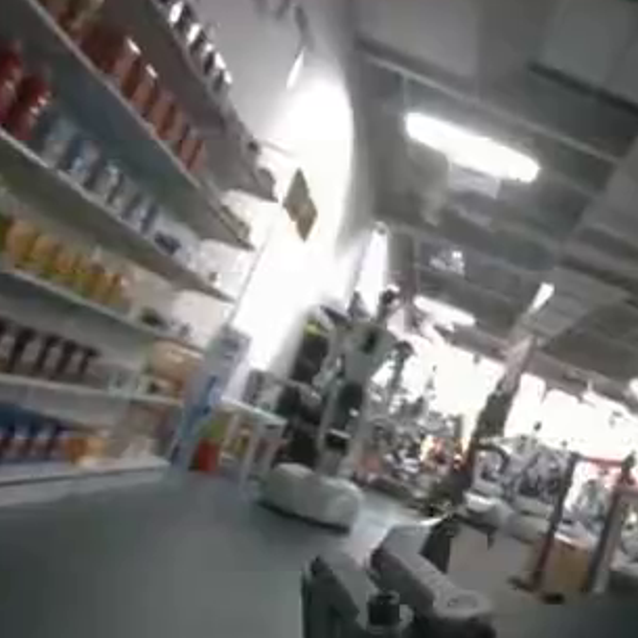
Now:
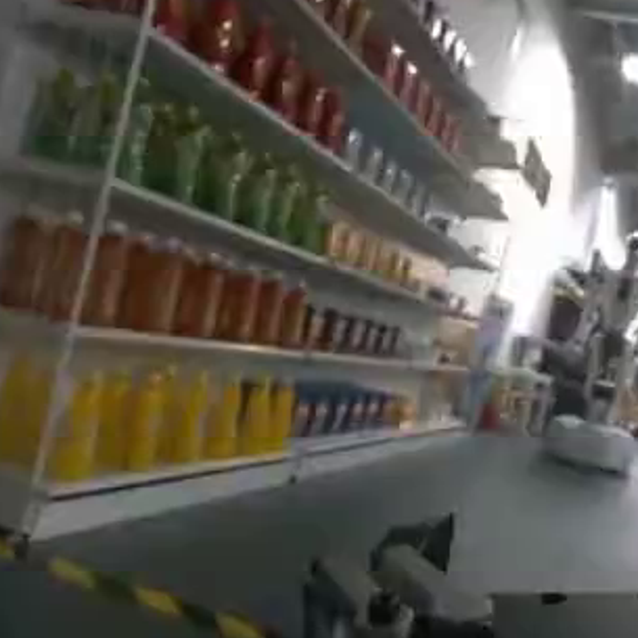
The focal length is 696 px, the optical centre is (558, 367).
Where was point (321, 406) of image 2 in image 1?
out of view
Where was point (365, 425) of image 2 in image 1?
[24, 459]
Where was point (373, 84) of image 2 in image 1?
[94, 78]
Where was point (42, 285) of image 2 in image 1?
out of view
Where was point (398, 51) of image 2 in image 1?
[134, 49]
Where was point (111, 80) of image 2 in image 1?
out of view
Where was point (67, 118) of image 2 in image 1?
out of view
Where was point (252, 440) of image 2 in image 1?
out of view
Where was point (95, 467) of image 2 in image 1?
out of view
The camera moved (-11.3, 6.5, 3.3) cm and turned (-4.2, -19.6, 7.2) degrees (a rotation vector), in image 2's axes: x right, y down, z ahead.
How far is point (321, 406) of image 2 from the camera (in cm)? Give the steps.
Same point in image 1: out of view, so can't triangulate
Depth by eye: about 270.3 cm
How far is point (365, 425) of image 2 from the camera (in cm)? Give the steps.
Same point in image 1: (24, 459)
Lens distortion: too large to triangulate
Depth by eye: about 316.8 cm
